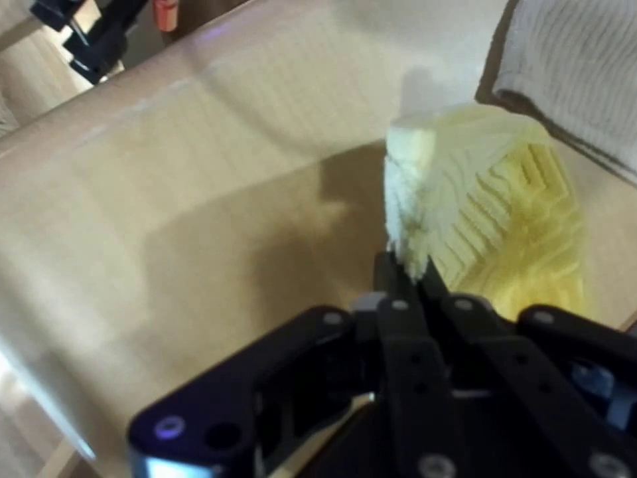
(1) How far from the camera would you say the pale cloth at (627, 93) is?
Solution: approximately 30.6 cm
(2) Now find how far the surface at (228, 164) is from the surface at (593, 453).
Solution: approximately 22.3 cm
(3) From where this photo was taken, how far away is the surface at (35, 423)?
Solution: approximately 97.1 cm
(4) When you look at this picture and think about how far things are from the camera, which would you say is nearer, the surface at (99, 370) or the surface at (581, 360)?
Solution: the surface at (581, 360)
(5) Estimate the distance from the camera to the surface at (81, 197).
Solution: approximately 24.8 cm
